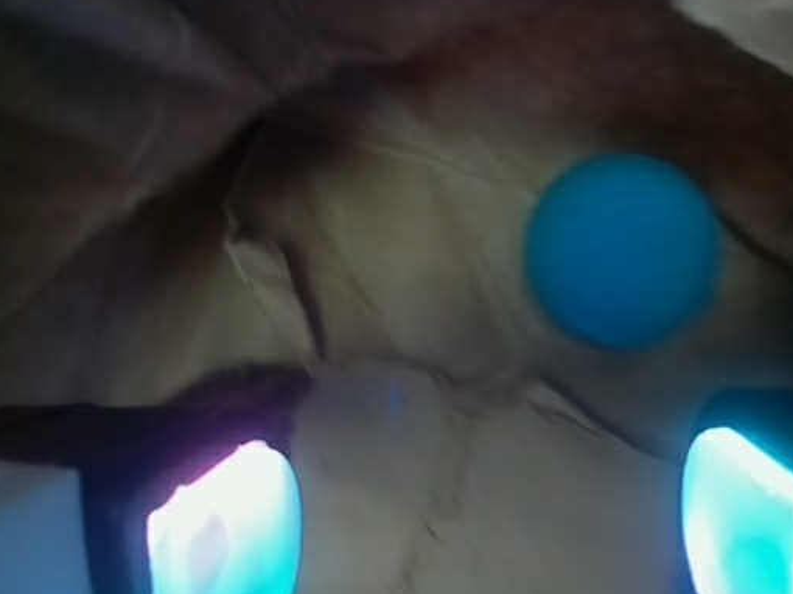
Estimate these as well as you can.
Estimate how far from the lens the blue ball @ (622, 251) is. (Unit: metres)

0.104 m

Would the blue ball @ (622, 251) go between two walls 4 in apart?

Yes

